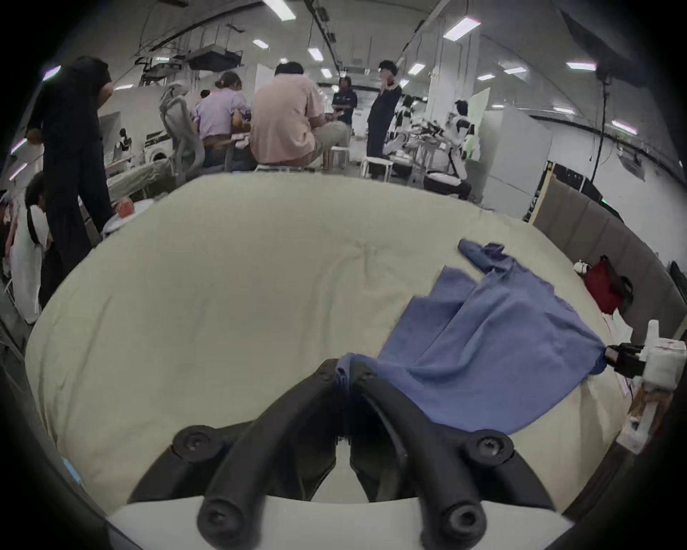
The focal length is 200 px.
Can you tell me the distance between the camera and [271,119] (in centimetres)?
88.9

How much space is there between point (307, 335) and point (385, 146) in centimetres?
381.9

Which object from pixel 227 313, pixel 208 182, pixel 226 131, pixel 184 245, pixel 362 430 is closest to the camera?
pixel 362 430

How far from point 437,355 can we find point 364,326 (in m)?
0.100

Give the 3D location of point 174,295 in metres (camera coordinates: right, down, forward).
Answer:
(-0.265, 0.032, 0.247)

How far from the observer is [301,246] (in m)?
0.377

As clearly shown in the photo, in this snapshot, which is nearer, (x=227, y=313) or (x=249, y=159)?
(x=227, y=313)

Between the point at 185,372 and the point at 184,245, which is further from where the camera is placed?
the point at 184,245

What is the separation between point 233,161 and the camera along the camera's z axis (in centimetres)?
119.8

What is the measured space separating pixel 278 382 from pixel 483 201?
348.0 cm

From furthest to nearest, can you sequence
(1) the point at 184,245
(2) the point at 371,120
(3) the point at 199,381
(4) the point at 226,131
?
1. (2) the point at 371,120
2. (4) the point at 226,131
3. (1) the point at 184,245
4. (3) the point at 199,381

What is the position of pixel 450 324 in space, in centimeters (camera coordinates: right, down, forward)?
(15.0, 6.9, 25.8)

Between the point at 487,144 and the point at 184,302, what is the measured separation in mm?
3815

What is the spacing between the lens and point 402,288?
1.041ft

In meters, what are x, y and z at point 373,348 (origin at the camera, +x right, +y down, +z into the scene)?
(0.034, 0.086, 0.229)

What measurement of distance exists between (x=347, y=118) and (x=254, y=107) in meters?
2.500

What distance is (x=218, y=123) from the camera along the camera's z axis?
40.07 inches

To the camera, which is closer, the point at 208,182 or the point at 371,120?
the point at 208,182

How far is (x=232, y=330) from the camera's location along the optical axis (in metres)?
0.223

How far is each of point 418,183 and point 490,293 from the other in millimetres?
3399

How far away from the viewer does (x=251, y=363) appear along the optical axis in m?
0.196

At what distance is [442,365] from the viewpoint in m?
0.207

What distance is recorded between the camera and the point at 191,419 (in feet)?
0.433
